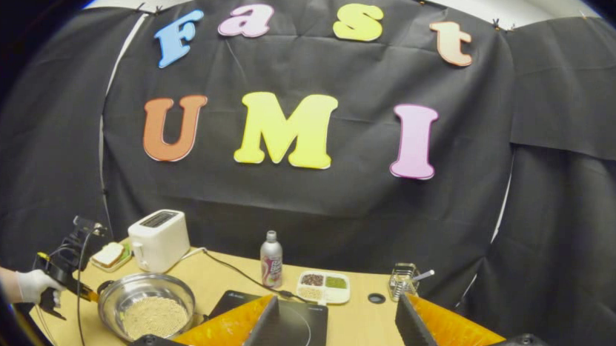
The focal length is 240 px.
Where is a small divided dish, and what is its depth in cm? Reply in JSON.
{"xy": [322, 286], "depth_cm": 69.9}
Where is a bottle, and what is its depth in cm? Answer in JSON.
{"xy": [269, 247], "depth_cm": 63.7}
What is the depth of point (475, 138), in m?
0.810
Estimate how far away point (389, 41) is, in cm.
73.2
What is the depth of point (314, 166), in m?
0.834
